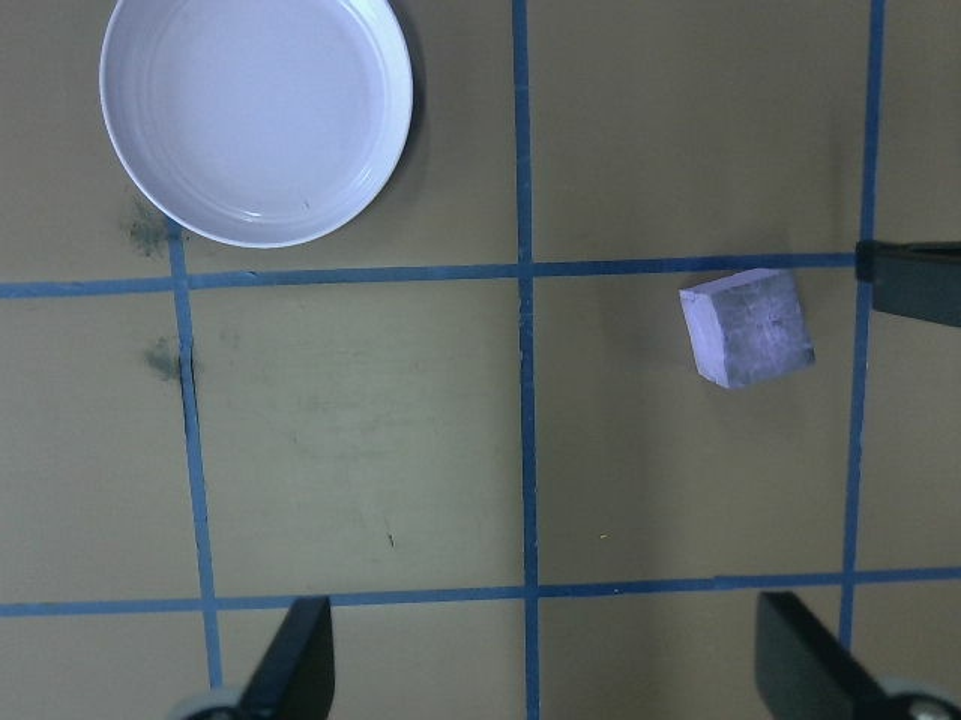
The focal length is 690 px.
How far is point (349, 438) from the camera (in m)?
0.505
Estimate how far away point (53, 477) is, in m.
0.505
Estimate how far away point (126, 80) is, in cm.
44.7
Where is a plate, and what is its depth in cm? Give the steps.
Position in the image: (259, 113)
Endpoints: (105, 123), (409, 123)
Span in pixels = 409 − 105 = 304 px
Real span ≈ 19.4 cm
Distance from the camera = focal length × real span / span in pixels = 690 × 19.4 / 304 = 44.0 cm
